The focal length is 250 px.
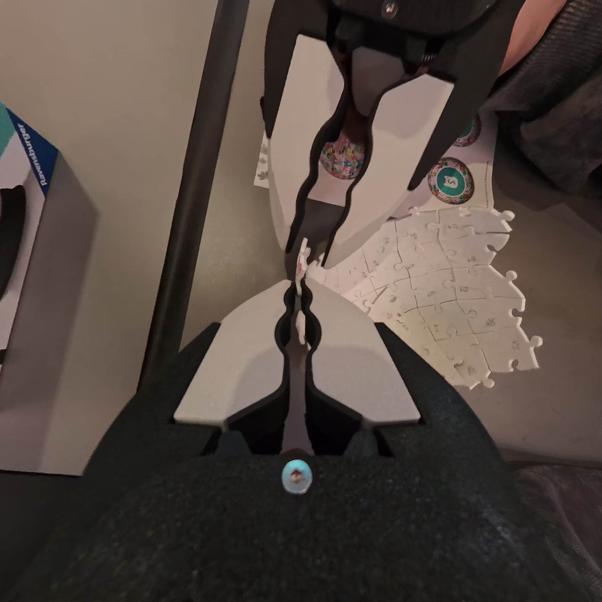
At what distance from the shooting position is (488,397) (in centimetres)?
22.1

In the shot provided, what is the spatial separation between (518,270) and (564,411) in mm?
135

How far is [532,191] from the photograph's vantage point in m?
0.241

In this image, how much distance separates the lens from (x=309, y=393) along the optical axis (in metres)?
0.071

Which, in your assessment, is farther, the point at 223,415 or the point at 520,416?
the point at 520,416

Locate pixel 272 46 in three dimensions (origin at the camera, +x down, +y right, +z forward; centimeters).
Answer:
(-11.0, -1.2, 11.0)

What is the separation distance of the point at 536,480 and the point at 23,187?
42.0 centimetres

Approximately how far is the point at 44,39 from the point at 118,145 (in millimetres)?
93

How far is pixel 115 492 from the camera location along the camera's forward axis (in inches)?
1.97

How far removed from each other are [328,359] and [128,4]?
31.4 centimetres

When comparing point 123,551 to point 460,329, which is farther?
point 460,329

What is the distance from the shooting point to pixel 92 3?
195 millimetres

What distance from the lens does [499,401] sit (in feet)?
0.728

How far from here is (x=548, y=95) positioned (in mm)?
180

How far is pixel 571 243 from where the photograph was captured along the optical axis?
243 millimetres

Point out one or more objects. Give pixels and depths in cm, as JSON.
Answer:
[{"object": "printed instruction sheet", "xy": [456, 182], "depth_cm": 22.9}, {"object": "half-built puzzle shell", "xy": [456, 300], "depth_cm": 17.2}]

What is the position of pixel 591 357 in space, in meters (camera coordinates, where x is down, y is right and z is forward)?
(0.053, 0.273, 0.237)

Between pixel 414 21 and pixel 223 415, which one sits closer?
pixel 223 415
